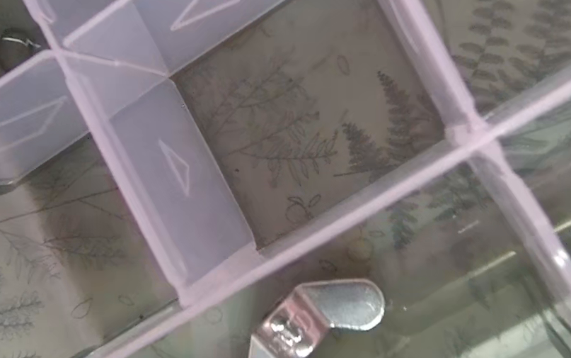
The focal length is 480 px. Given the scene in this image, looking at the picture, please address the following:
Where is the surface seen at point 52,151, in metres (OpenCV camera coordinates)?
(-0.079, -0.010, 0.175)

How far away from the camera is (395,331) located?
15.3cm

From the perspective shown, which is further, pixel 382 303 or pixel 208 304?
pixel 382 303

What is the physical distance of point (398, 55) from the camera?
0.146 m

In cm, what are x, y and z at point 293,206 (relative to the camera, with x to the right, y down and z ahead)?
(0.4, 0.8, 15.9)

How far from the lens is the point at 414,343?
152 millimetres

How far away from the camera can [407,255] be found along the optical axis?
150mm

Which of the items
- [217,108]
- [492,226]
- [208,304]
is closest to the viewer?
[208,304]

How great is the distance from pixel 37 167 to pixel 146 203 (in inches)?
3.57

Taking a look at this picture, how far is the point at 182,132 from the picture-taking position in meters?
0.152

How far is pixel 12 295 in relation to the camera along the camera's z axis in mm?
192

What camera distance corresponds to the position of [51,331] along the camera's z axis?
0.188 m

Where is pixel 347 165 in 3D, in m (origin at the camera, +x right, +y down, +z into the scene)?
(0.021, -0.004, 0.153)

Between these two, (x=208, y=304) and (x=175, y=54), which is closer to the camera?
(x=208, y=304)

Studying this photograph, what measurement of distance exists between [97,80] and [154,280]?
7.9 centimetres

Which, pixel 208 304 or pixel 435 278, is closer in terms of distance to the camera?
pixel 208 304

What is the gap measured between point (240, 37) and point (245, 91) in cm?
1.7

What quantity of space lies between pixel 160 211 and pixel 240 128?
0.173 feet

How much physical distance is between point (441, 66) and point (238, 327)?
0.367ft

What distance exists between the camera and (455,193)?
5.69 inches

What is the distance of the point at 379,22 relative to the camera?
14.7 cm

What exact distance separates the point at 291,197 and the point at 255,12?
5.7 cm

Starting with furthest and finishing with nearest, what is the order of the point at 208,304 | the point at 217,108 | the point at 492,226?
1. the point at 217,108
2. the point at 492,226
3. the point at 208,304
